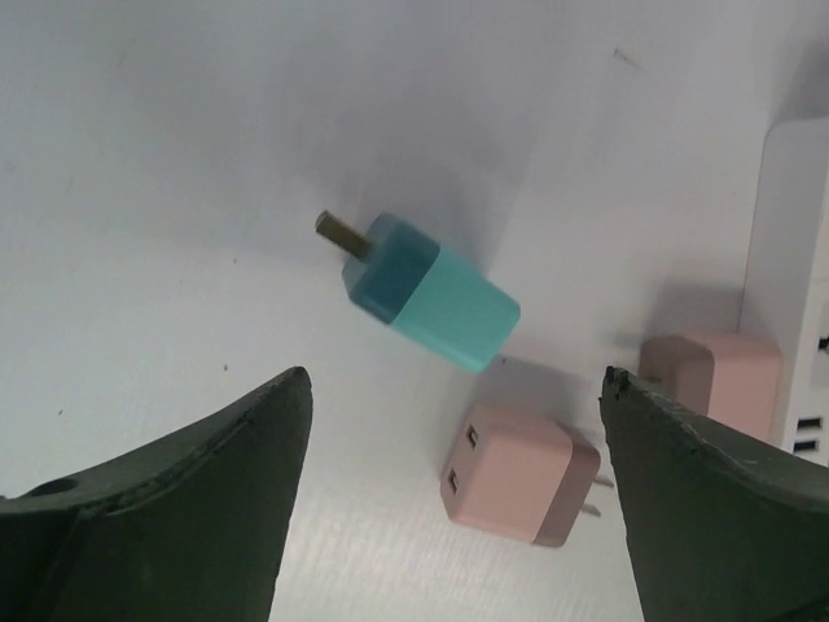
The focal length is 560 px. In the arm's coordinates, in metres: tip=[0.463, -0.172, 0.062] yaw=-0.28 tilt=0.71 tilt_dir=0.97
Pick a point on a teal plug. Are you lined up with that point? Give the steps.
Teal plug: pixel (415, 284)
Spot straight below the gripper: (445, 366)
Offset right in the picture ≈ -0.009 m
Offset up in the picture ≈ 0.024 m
Picture right, in the arm's axes = (cos(yaw), sin(yaw)) = (cos(-0.28), sin(-0.28)) = (0.961, -0.276)
Picture up, in the arm's axes = (-sin(yaw), cos(yaw)) = (0.276, 0.961)
Move = offset right × picture right + offset up × picture up = -0.009 × (0.961, -0.276) + 0.024 × (0.276, 0.961) = (-0.002, 0.026) m
Target = tip + move = (0.463, -0.172) + (-0.002, 0.026) = (0.461, -0.146) m
Distance to move = √((-0.002)² + 0.026²) = 0.026 m
Lined up (within 0.02 m)? 0.026 ≥ 0.02, so no
